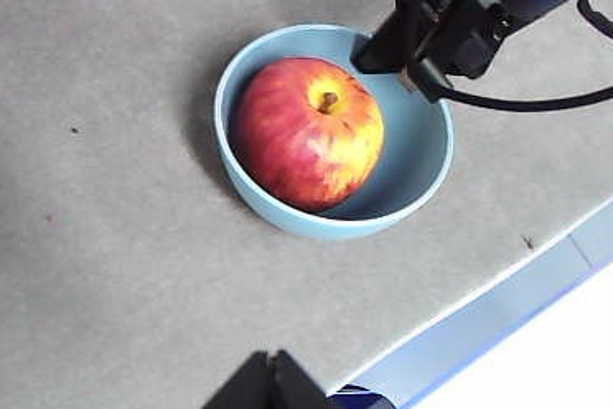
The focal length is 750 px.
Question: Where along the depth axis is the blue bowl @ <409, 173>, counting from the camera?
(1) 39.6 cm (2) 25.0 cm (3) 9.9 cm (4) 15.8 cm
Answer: 1

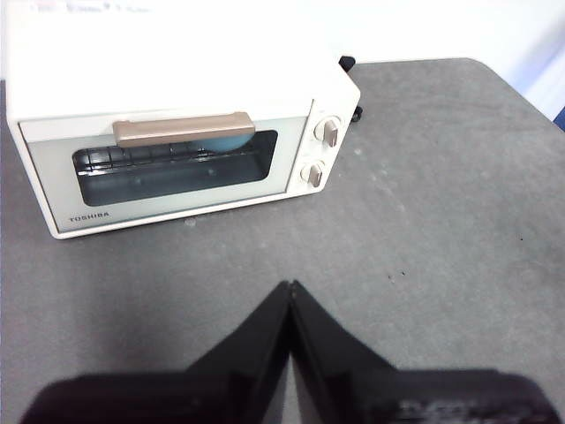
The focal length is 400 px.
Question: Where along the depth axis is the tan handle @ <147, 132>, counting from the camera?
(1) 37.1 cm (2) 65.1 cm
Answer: 1

